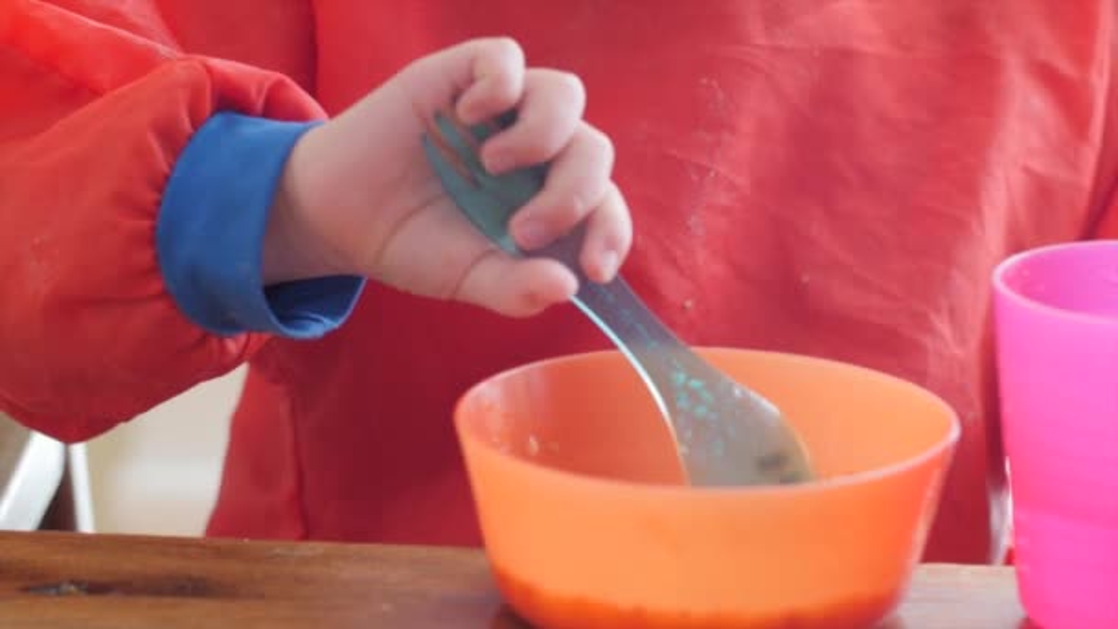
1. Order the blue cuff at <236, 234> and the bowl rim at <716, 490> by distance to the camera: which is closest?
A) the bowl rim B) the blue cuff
A)
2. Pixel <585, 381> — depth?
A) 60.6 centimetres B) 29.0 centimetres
A)
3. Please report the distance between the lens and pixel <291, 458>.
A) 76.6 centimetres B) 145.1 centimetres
A)
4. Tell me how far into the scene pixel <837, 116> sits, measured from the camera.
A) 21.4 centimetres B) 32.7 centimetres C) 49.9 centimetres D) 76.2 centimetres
D)
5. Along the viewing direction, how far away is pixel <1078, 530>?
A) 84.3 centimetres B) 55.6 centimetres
B)
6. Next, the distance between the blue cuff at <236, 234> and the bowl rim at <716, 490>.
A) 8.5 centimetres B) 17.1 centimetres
B)
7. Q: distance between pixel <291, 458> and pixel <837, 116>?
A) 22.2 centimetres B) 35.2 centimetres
A)
